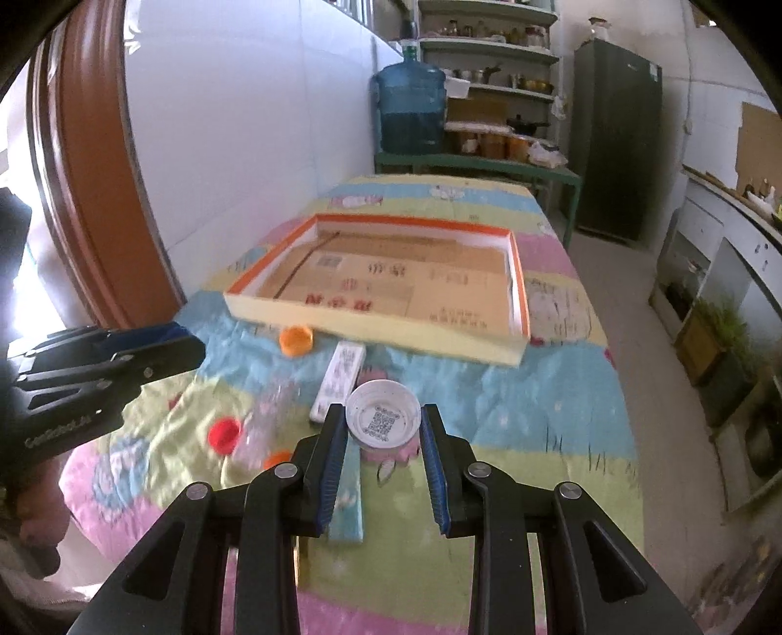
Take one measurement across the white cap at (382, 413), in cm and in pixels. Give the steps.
Physical size ≈ 3.1 cm
Edge pixels: (382, 452), (383, 379)
Apparent size = √((383 − 382)² + (452 − 379)²) = 73 px
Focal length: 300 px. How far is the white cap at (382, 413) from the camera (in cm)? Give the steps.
Depth = focal length × physical size ÷ apparent size = 300 × 3.1 ÷ 73 = 12.7 cm
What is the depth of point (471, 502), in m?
0.065
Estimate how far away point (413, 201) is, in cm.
55.7
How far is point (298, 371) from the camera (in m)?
0.246
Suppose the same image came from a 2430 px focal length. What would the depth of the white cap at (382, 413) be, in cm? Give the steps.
Depth = focal length × physical size ÷ apparent size = 2430 × 3.1 ÷ 73 = 103.2 cm
